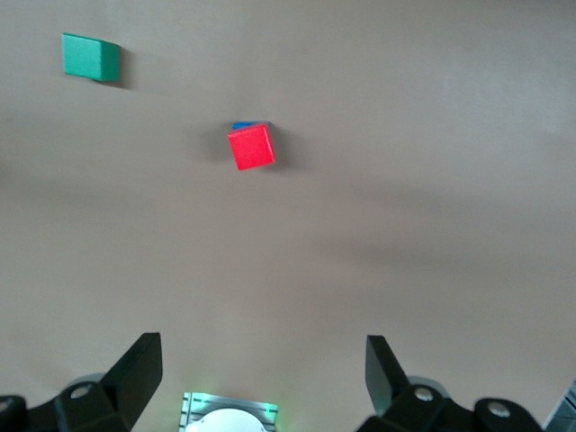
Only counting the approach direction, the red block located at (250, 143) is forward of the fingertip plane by 29.6cm.
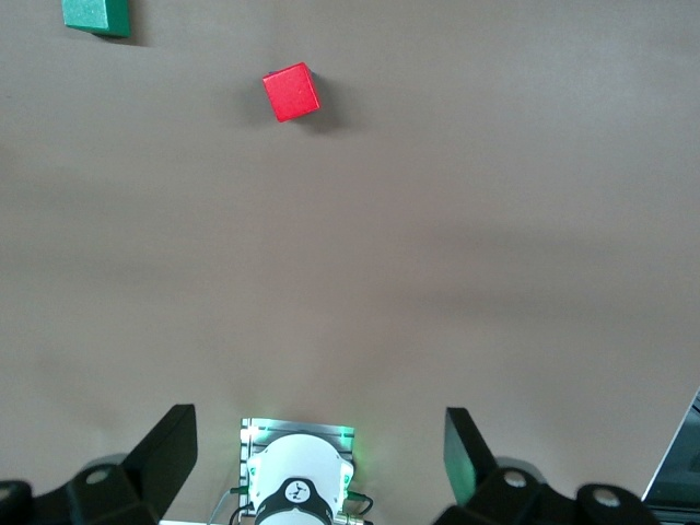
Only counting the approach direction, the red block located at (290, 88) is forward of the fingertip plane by 32.0cm.
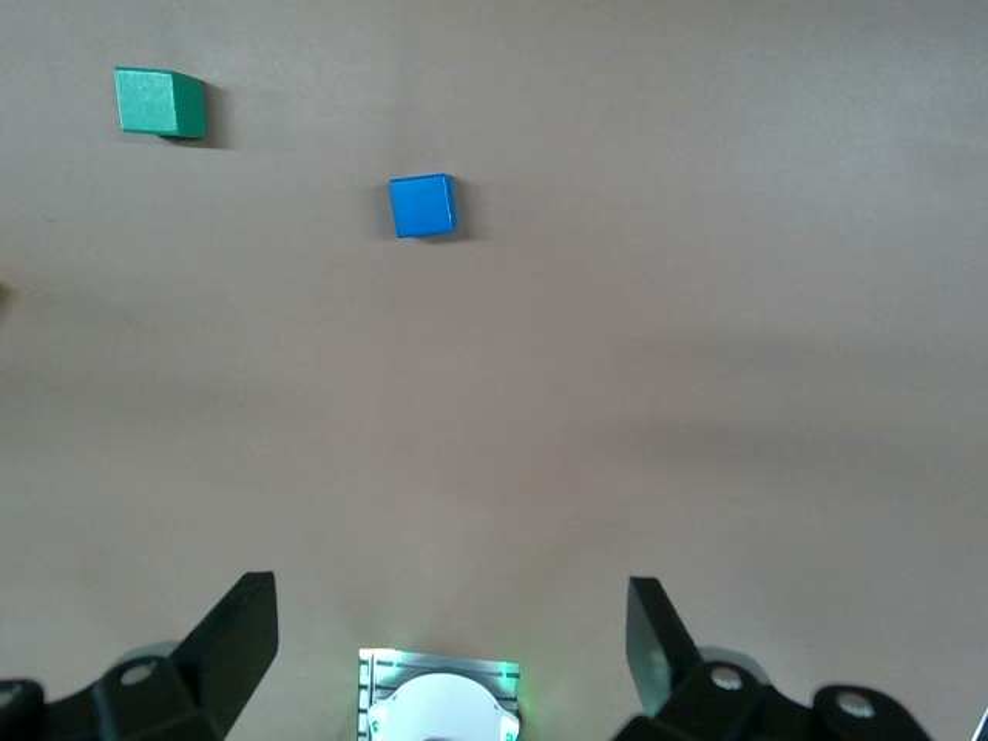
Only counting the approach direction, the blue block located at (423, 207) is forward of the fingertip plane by 37.5cm.
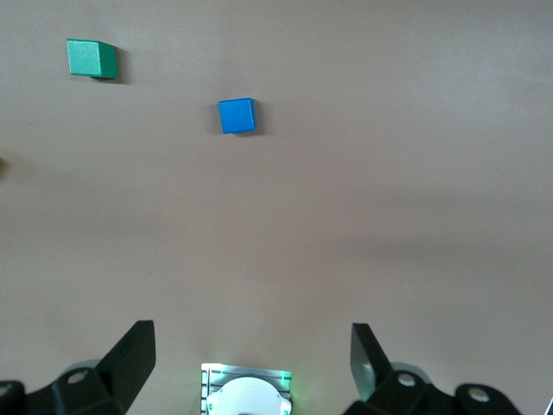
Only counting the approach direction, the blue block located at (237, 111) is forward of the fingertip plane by 37.8cm.
